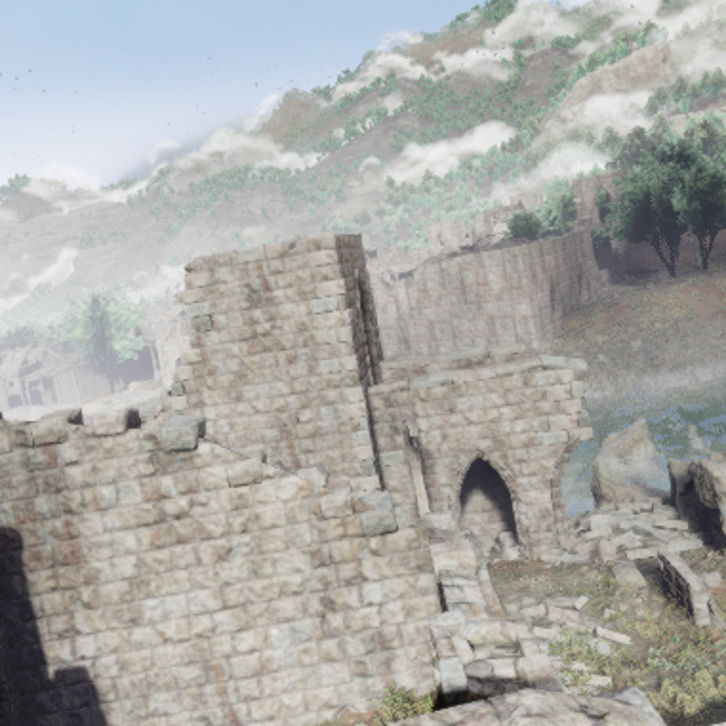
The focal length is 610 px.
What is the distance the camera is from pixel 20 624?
41.7 ft

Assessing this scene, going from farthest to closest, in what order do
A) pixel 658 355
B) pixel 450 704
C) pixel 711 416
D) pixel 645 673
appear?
pixel 658 355, pixel 711 416, pixel 645 673, pixel 450 704

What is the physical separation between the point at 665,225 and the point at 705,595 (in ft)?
147

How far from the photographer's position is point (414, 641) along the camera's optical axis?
42.9 ft

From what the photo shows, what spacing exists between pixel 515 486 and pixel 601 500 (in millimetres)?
4999

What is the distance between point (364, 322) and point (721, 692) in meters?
12.8

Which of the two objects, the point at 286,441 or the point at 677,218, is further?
the point at 677,218

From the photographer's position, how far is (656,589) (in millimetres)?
14488

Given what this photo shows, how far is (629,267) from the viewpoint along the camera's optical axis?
6479 cm

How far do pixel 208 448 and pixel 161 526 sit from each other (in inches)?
70.6

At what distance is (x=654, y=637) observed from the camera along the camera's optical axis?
13.1 metres

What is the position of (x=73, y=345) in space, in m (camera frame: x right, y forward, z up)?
(-37.32, 78.79, 2.61)

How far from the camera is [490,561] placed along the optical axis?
735 inches

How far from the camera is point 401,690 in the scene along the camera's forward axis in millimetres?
13076

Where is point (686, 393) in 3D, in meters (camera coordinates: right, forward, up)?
(18.02, 34.48, -1.49)

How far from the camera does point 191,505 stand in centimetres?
1241

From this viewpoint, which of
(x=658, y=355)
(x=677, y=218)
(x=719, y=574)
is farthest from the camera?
(x=677, y=218)

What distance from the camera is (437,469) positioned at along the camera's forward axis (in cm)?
1811

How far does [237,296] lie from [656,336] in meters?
33.8

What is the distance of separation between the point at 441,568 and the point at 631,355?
110 feet

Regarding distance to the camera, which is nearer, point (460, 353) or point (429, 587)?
point (429, 587)

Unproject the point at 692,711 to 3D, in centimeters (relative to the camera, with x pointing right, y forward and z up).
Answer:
(548, 1102, -570)

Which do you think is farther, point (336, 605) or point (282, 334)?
point (282, 334)
